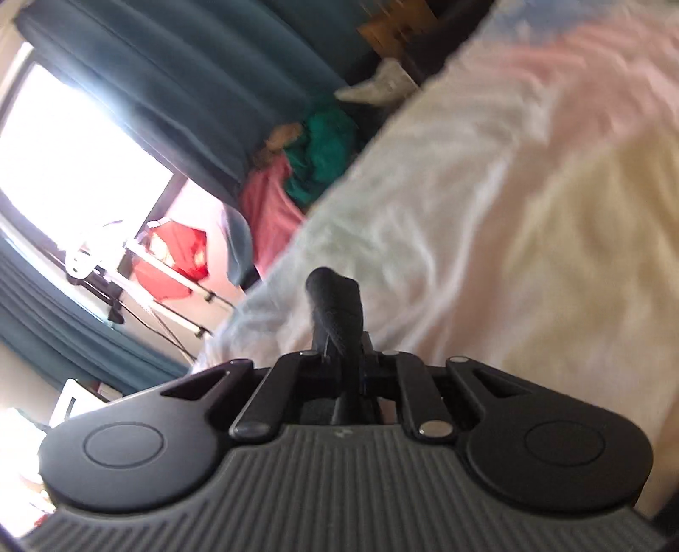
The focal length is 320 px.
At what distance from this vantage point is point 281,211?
3.305 ft

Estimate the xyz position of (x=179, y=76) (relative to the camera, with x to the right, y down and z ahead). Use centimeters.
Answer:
(-70.0, -78.8, 102.1)

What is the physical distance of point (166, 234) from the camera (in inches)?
39.95

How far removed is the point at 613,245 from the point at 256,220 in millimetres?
1069

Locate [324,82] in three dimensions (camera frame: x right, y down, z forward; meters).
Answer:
(-0.093, -0.795, 1.222)

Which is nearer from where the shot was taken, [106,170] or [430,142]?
[430,142]

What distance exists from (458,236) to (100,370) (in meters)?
1.95

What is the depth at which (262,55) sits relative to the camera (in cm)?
110.5

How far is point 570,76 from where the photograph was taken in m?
0.23

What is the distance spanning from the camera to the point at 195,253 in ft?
3.54

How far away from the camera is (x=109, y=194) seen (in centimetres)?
128.2

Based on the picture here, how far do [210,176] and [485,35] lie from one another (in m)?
1.02

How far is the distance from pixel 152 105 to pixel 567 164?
1.34 metres

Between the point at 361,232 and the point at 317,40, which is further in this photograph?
the point at 317,40

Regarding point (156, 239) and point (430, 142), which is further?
point (156, 239)

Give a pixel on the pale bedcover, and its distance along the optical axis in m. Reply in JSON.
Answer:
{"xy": [509, 212], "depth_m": 0.221}

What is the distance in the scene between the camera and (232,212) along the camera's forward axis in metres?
1.08

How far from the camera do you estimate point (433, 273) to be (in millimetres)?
248
